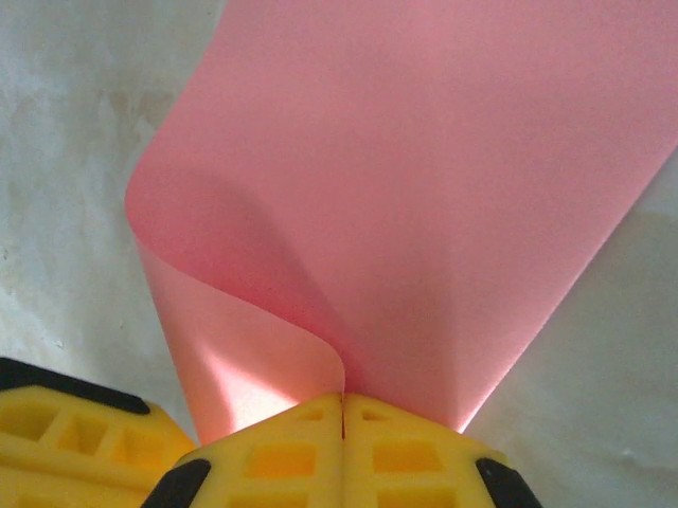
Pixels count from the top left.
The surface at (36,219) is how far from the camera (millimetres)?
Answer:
About 170mm
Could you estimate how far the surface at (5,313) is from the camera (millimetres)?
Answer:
About 196mm
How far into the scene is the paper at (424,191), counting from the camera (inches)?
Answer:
About 3.1in
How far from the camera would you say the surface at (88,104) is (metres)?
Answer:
About 0.141m
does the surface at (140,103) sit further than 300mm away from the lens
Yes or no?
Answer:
No
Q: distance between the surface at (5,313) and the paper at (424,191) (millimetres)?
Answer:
About 214mm
